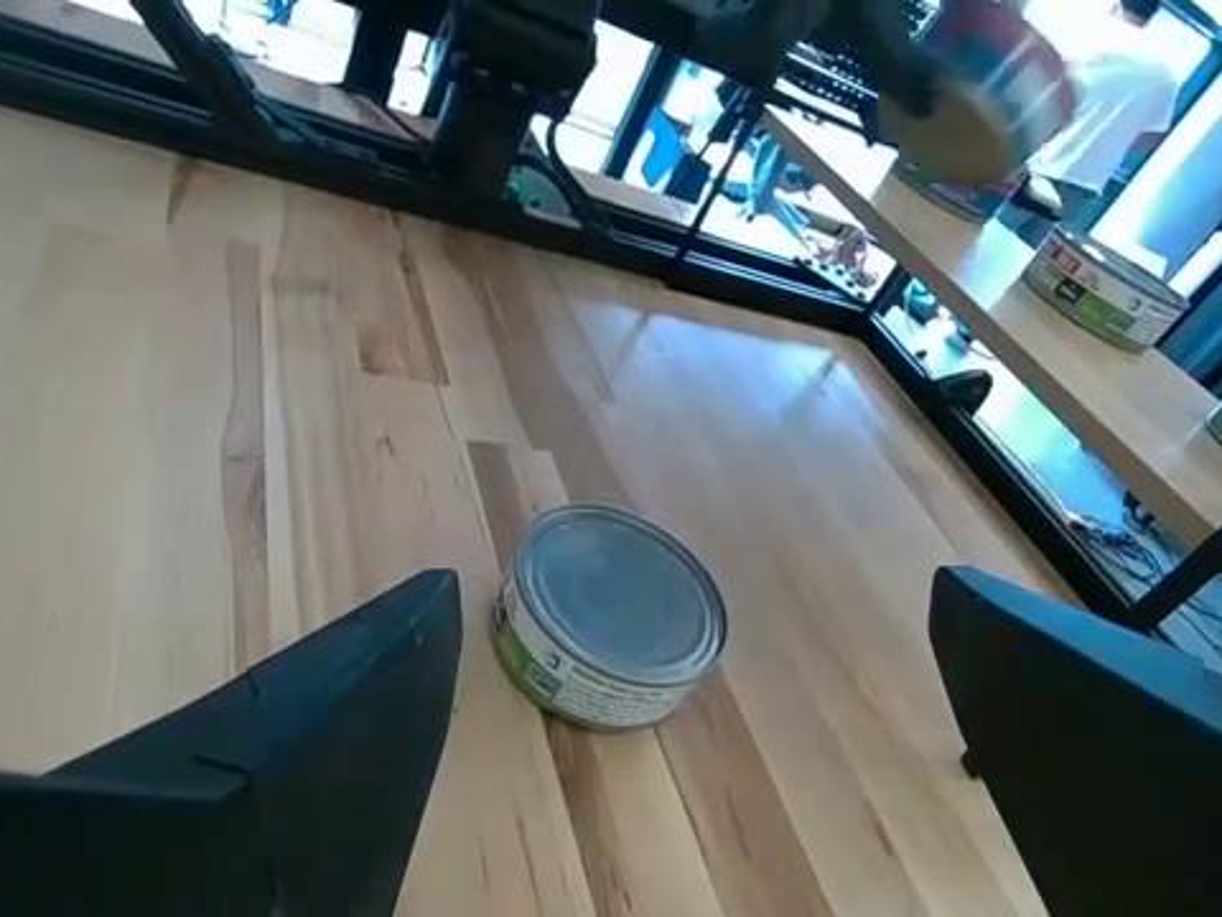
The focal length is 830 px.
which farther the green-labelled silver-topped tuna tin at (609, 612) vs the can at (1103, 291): the can
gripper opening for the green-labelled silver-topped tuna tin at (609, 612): 3.1 inches
